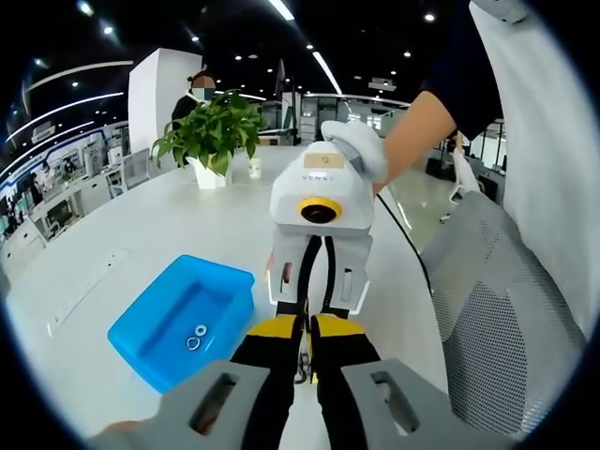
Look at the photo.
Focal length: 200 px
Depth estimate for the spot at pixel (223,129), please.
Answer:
19.8 in.
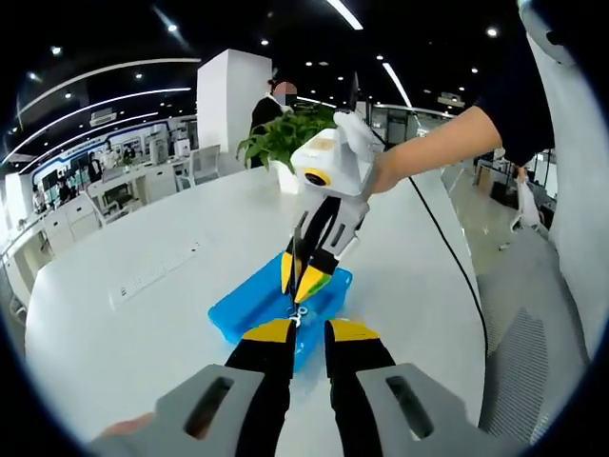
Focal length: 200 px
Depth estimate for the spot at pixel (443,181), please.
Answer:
41.7 in.
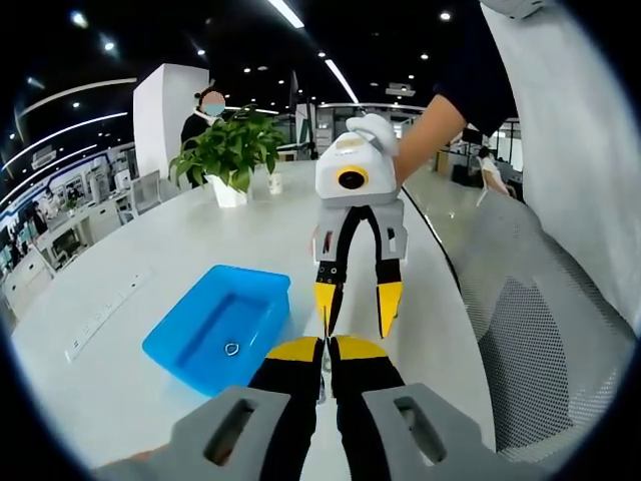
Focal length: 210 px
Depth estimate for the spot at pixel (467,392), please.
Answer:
5.5 in.
